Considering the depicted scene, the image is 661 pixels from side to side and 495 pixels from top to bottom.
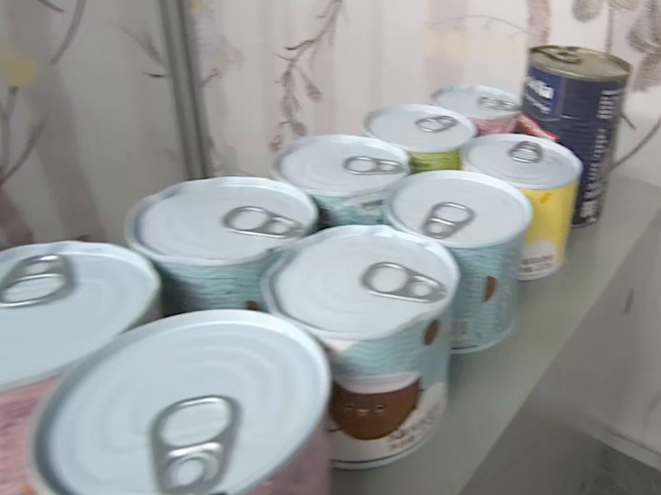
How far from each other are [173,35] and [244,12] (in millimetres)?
128

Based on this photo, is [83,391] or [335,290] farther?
[335,290]

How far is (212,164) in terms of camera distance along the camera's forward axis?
1.008 metres

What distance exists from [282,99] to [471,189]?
600 mm

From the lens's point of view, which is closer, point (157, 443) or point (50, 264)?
point (157, 443)

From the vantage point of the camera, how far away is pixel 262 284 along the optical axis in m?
0.227

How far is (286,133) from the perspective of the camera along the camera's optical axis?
2.854ft

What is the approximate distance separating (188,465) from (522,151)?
0.823ft

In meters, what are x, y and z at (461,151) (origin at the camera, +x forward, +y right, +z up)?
(0.328, 0.080, 0.055)

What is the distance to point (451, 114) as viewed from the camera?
1.244ft

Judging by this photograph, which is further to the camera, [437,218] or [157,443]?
[437,218]

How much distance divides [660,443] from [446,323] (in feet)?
1.932

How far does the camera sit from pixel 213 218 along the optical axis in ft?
0.882

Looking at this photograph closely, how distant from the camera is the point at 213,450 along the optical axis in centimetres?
16.5

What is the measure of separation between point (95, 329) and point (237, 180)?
10.6cm

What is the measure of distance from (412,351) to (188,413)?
0.073m

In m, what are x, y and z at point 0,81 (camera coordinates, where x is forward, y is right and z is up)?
(0.794, -0.367, 0.189)

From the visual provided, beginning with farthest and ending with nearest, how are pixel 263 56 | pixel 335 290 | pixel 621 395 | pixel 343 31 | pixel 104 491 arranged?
pixel 263 56 → pixel 343 31 → pixel 621 395 → pixel 335 290 → pixel 104 491

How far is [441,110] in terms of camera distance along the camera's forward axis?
1.264ft

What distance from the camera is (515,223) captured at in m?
0.255

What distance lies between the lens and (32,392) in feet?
0.647

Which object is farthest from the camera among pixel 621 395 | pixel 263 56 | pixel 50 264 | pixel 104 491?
pixel 263 56

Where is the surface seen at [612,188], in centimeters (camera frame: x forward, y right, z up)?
(41.6, 23.4, 4.6)
